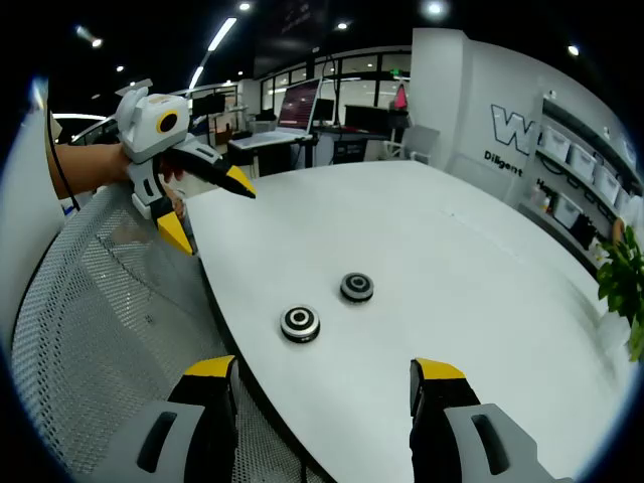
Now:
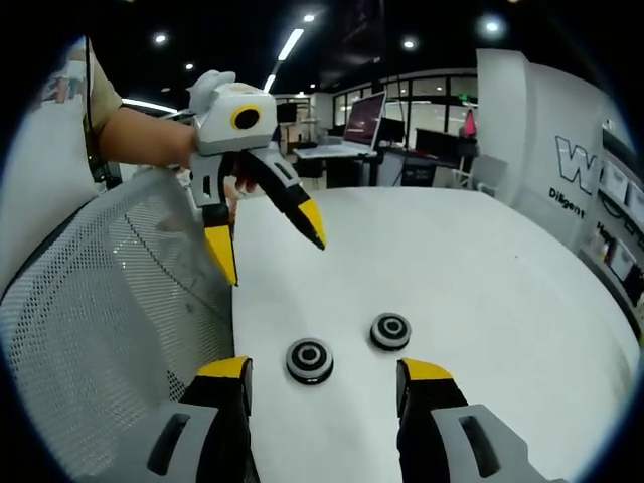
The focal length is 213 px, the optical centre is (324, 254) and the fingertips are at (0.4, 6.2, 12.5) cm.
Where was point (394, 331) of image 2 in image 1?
[360, 286]
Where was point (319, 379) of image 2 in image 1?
[311, 336]
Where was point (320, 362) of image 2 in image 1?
[309, 322]
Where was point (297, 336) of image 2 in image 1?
[283, 304]
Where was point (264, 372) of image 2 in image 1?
[263, 342]
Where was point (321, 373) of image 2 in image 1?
[312, 330]
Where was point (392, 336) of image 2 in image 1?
[359, 290]
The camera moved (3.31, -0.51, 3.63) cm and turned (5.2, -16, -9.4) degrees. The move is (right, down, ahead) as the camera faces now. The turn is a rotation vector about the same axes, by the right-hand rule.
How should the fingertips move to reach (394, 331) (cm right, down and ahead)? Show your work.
Same point in image 1: (360, 286)
Lens distortion: too large to triangulate
Estimated depth ≈ 19.2 cm
Right of the camera ≈ 6.9 cm
Down from the camera ≈ 7.5 cm
Offset = (right, down, depth) - fingertips = (6.9, 7.5, 19.2) - (0.4, 6.2, 12.5) = (6.5, 1.3, 6.7) cm
Would closing now pinch that exact spot? no
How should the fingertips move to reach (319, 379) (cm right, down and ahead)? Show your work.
Same point in image 1: (311, 336)
Lens distortion: large, but it has little effect on this depth
Without the rotation = (311, 336) rotated by (-5.2, 16, 9.4) degrees = (356, 362)
Parallax in x = 356 - 319 = 37 px
Pixels from centre = 356 - 324 = 32 px
Depth = (focal length · move right - pixels from centre · move ahead) / parallax = (213 · 3.31 - 32 · 3.63) / 37 = (705.03 - 116.16) / 37 = 588.87 / 37 = 15.9 cm
Right of the camera ≈ -0.5 cm
Down from the camera ≈ 10.6 cm
Offset = (right, down, depth) - fingertips = (-0.5, 10.6, 15.9) - (0.4, 6.2, 12.5) = (-0.9, 4.4, 3.4) cm
Would closing now pinch that exact spot? no
